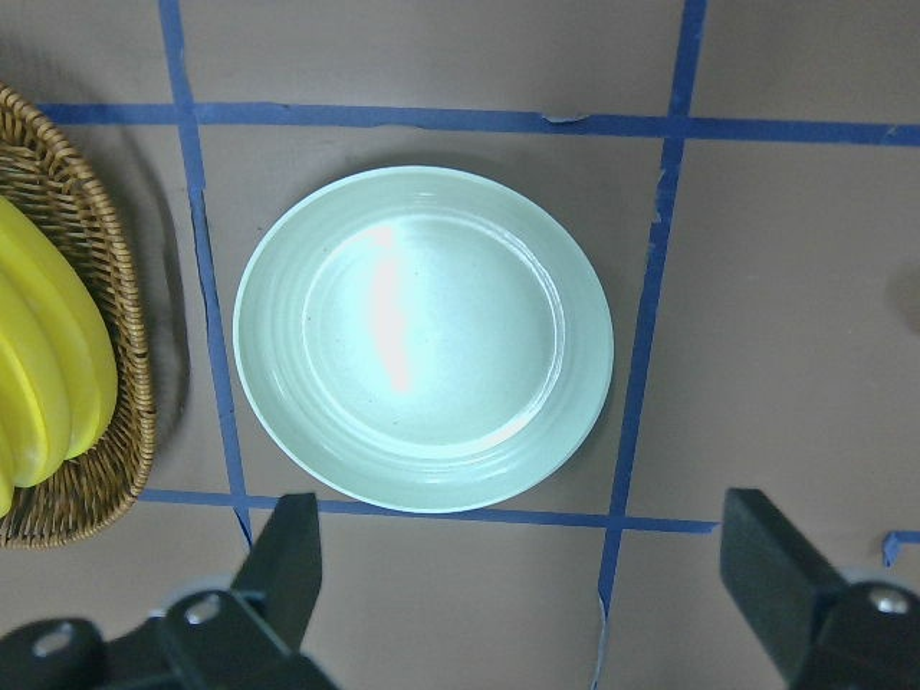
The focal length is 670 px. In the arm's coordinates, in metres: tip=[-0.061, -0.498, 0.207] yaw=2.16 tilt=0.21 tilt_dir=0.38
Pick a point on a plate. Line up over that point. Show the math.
Plate: at (423, 329)
Where the gripper would land: (518, 262)
Error right in the image ≈ -0.052 m
Error up in the image ≈ -0.038 m
Image right, in the arm's axes = (cos(yaw), sin(yaw)) = (cos(2.16), sin(2.16)) = (-0.556, 0.831)
Image up, in the arm's axes = (-sin(yaw), cos(yaw)) = (-0.831, -0.556)
Move = error right × image right + error up × image up = -0.052 × (-0.556, 0.831) + (-0.038) × (-0.831, -0.556) = (0.060, -0.022) m
Target = tip + move = (-0.061, -0.498) + (0.060, -0.022) = (-0.001, -0.520) m
Distance to move = √(0.060² + (-0.022)²) = 0.064 m
Already lined up (within 0.02 m)? 0.064 ≥ 0.02, so no
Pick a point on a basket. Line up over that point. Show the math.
Basket: at (46, 178)
Where the gripper would land: (518, 262)
Error right in the image ≈ -0.238 m
Error up in the image ≈ 0.046 m
Image right, in the arm's axes = (cos(yaw), sin(yaw)) = (cos(2.16), sin(2.16)) = (-0.556, 0.831)
Image up, in the arm's axes = (-sin(yaw), cos(yaw)) = (-0.831, -0.556)
Move = error right × image right + error up × image up = -0.238 × (-0.556, 0.831) + 0.046 × (-0.831, -0.556) = (0.094, -0.223) m
Target = tip + move = (-0.061, -0.498) + (0.094, -0.223) = (0.033, -0.721) m
Distance to move = √(0.094² + (-0.223)²) = 0.242 m
Already lined up (within 0.02 m)? 0.242 ≥ 0.02, so no
